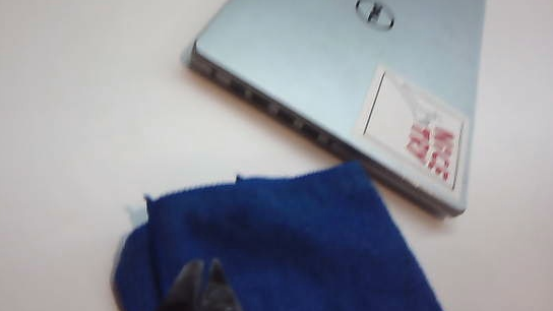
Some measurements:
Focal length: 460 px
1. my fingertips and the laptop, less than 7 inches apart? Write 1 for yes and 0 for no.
0
